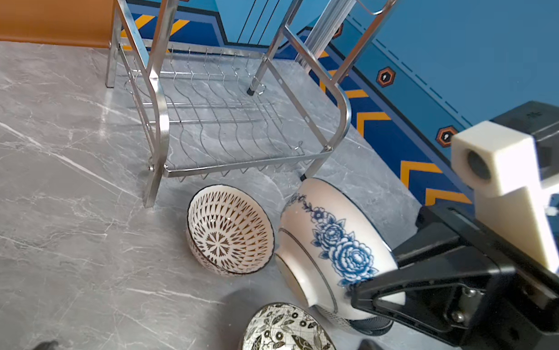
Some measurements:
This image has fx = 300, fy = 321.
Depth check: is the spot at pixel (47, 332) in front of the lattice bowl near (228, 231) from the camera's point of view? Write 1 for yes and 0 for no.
1
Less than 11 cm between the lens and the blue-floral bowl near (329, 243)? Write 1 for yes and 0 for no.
0
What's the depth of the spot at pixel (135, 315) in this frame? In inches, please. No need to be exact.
That's 11 in.
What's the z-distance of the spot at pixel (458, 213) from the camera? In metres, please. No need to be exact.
The camera is 0.27 m from the spot at pixel (458, 213).
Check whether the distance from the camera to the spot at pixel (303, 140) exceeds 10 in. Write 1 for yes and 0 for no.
1
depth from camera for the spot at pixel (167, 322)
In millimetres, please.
303 mm.
